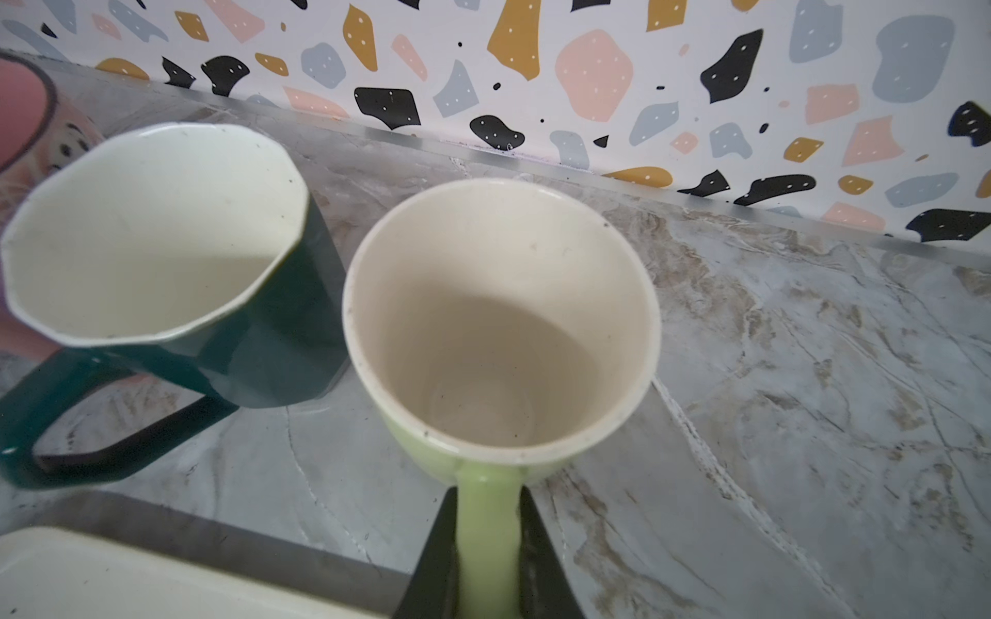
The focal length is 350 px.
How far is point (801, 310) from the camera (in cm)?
25.2
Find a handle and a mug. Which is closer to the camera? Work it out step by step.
Handle: at (486, 536), depth ≈ 7.3 cm
Mug: at (153, 230), depth ≈ 13.1 cm
Compare the depths: 7.3 < 13.1
Closer to the camera: handle
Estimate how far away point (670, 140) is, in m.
0.291
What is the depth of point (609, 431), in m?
0.071
